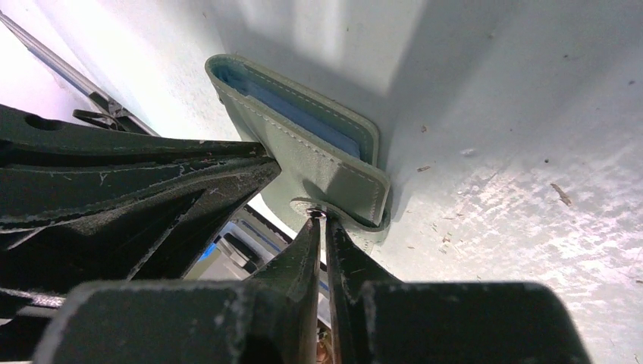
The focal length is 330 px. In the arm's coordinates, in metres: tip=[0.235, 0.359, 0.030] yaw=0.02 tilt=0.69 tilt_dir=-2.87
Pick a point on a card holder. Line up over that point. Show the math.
Card holder: pixel (320, 139)
Where the gripper would land: (346, 194)
Offset right in the image ≈ -0.003 m
Offset up in the image ≈ 0.055 m
Image right, in the arm's axes = (cos(yaw), sin(yaw)) = (cos(0.02), sin(0.02)) = (1.000, 0.020)
Image up, in the arm's axes = (-sin(yaw), cos(yaw)) = (-0.020, 1.000)
Move = offset right × image right + offset up × image up = -0.003 × (1.000, 0.020) + 0.055 × (-0.020, 1.000) = (-0.004, 0.055) m
Goal = tip + move = (0.235, 0.359) + (-0.004, 0.055) = (0.231, 0.414) m
Distance to move = √((-0.004)² + 0.055²) = 0.055 m
Lined up already (within 0.02 m)? 0.055 ≥ 0.02, so no
